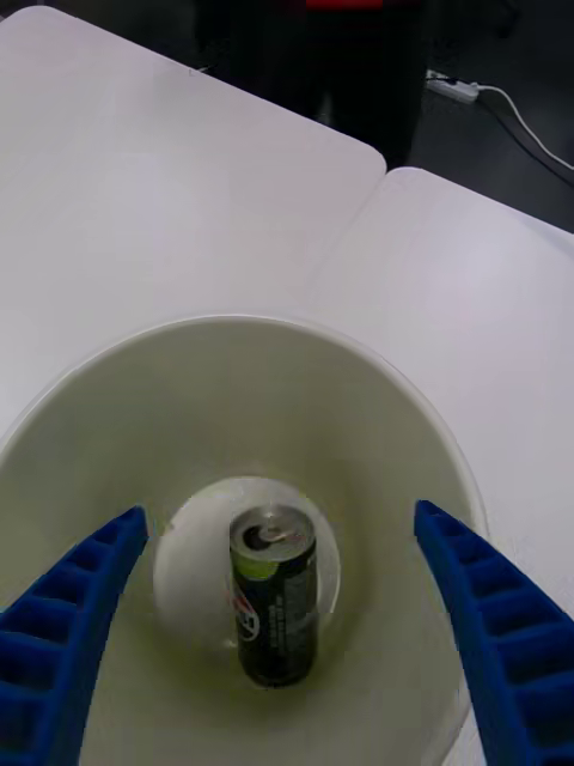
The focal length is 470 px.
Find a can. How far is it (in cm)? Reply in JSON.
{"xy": [274, 563], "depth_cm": 27.2}
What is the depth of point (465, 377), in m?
0.47
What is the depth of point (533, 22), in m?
2.09
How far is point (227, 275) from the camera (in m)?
0.51
